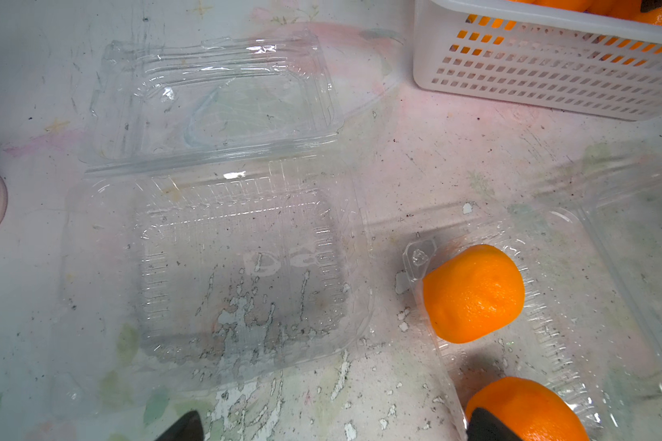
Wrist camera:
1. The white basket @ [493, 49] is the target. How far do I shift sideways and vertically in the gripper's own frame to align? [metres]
right: 0.141 and up: 0.134
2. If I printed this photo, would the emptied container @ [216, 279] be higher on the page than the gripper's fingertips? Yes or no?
yes
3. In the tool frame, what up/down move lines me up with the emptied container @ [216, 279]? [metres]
down: 0.036
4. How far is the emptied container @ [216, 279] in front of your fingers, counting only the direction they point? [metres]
0.143
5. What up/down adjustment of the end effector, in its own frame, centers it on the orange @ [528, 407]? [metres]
down: 0.078
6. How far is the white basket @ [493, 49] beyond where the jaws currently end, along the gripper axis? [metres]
0.232
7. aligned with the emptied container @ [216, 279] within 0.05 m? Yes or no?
no
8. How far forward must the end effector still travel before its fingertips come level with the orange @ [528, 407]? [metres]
0.058
